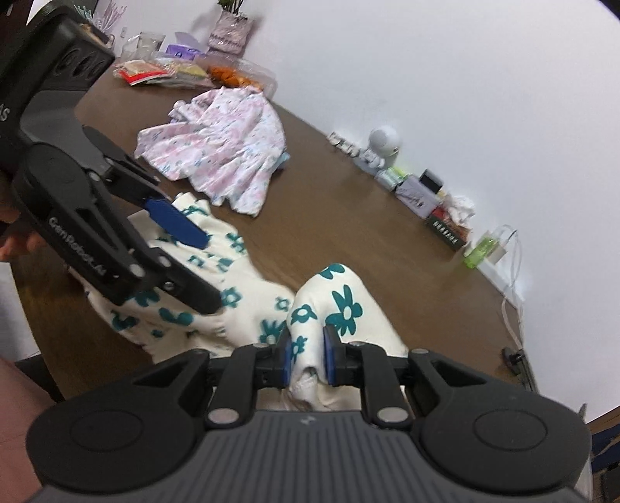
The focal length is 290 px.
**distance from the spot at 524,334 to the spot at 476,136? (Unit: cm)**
approx. 57.1 cm

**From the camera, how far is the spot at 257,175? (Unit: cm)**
approx. 36.4 cm

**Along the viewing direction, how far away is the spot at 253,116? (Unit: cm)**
approx. 41.3 cm

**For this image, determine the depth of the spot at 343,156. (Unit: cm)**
approx. 71.5 cm

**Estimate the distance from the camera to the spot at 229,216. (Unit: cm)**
approx. 32.5 cm

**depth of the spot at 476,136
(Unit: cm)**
approx. 58.9 cm

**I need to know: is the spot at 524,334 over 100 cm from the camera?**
no

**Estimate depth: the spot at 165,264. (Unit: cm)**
approx. 13.2 cm

